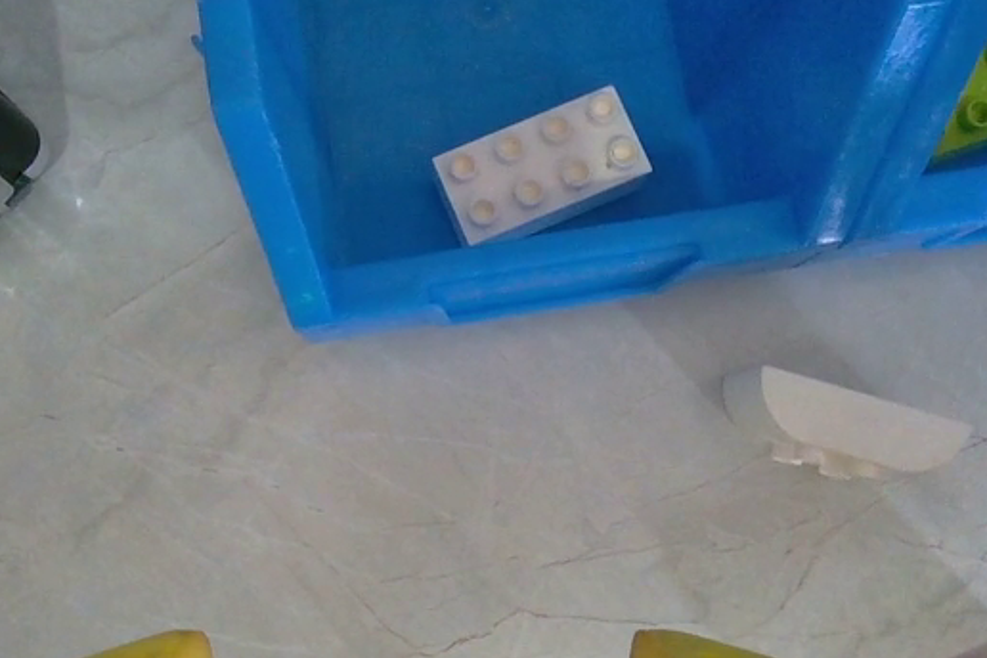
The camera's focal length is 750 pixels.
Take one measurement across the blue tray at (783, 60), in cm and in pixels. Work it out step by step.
Physical span ≈ 16.3 cm
Edge pixels: (222, 131), (938, 131)
Span in the image = 938 - 222 = 716 px
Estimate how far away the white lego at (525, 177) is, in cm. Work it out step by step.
Physical span ≈ 6.4 cm
Edge pixels: (450, 209), (636, 132)
Span in the image = √((636 - 450)² + (209 - 132)²) = 201 px
Depth = focal length · physical span / span in the image = 750 · 6.4 / 201 = 23.9 cm
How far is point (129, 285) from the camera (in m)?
0.26
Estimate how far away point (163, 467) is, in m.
0.26
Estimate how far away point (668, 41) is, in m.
0.26
